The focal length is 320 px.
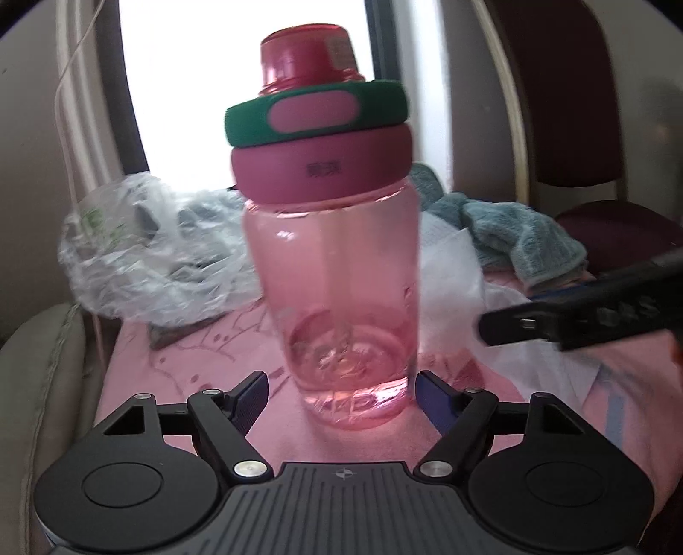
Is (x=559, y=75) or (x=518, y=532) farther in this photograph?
(x=559, y=75)

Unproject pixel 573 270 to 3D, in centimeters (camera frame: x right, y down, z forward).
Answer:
(20.8, -2.3, 23.6)

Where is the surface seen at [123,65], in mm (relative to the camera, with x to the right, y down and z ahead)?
(-416, -427, 361)

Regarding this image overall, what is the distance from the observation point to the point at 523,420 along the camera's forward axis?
0.265ft

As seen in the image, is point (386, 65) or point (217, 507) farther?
point (386, 65)

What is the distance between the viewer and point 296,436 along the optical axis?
0.15m

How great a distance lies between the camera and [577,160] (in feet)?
1.30

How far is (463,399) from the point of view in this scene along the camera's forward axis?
9.7cm

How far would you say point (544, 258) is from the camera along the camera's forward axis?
0.749 feet

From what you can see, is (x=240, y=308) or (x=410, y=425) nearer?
(x=410, y=425)

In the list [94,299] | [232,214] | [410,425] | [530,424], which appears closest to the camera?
[530,424]

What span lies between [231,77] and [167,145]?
17.7 centimetres

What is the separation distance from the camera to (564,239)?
0.777 ft

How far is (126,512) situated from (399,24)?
0.68 m

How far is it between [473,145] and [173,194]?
1.452ft

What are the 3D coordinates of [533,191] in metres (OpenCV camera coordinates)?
(0.253, -0.139, 0.358)

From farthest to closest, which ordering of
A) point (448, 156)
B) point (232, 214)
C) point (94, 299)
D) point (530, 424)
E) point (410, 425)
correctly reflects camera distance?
point (448, 156) > point (232, 214) > point (94, 299) > point (410, 425) > point (530, 424)

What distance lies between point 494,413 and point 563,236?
9.32 inches

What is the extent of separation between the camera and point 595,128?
0.38 metres

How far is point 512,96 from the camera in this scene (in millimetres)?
325

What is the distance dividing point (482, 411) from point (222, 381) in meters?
0.17

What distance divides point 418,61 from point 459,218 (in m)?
0.35

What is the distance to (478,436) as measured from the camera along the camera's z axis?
0.07 meters
